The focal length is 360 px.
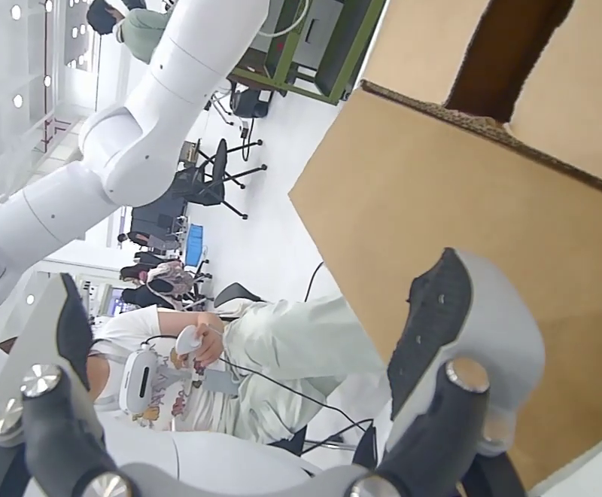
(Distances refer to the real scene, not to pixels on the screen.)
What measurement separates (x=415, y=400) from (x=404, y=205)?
17.8cm

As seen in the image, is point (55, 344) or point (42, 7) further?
point (42, 7)

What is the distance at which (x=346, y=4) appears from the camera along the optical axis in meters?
1.70

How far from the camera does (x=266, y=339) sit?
2.794 feet

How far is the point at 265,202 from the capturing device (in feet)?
9.67

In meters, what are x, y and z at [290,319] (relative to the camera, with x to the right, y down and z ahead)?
(-0.029, 0.163, 0.837)

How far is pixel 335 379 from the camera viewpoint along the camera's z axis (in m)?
0.94

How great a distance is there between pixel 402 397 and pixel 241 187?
3652 millimetres

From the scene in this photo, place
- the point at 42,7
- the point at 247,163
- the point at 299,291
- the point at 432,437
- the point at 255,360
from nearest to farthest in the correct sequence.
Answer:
the point at 432,437 < the point at 255,360 < the point at 299,291 < the point at 247,163 < the point at 42,7

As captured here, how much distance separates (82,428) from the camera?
0.213 ft

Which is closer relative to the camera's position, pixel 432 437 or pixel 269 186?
pixel 432 437

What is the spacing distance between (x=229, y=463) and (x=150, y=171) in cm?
33.7

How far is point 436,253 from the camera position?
21.0 cm

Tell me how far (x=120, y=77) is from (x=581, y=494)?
6.63m

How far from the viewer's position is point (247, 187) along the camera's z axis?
11.272ft

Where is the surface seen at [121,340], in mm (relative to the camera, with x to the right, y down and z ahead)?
(-546, 277, 1017)

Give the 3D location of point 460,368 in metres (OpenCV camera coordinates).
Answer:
(0.033, 0.025, 0.077)

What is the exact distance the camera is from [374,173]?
28.0cm

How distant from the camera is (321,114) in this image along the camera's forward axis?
2290 millimetres

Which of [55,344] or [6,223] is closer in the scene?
[55,344]

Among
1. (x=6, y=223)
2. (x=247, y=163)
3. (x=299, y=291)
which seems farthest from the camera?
(x=247, y=163)

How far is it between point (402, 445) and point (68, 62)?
7027mm

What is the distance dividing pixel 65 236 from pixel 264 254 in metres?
2.38
